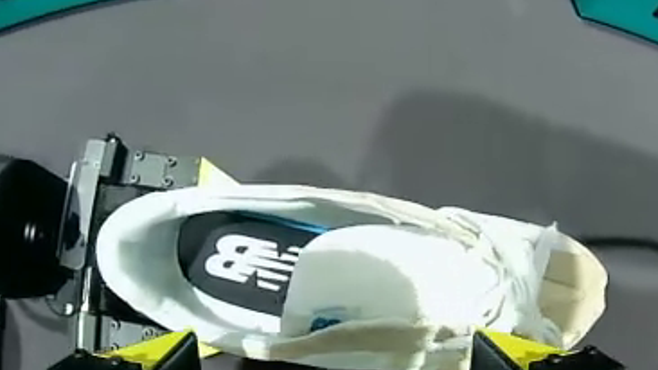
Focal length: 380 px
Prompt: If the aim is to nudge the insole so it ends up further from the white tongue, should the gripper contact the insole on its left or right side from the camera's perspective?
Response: Right

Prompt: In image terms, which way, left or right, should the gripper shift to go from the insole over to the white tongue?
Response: Right

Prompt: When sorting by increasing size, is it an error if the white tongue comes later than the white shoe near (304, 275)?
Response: Yes

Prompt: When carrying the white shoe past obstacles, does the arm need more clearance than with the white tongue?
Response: Yes

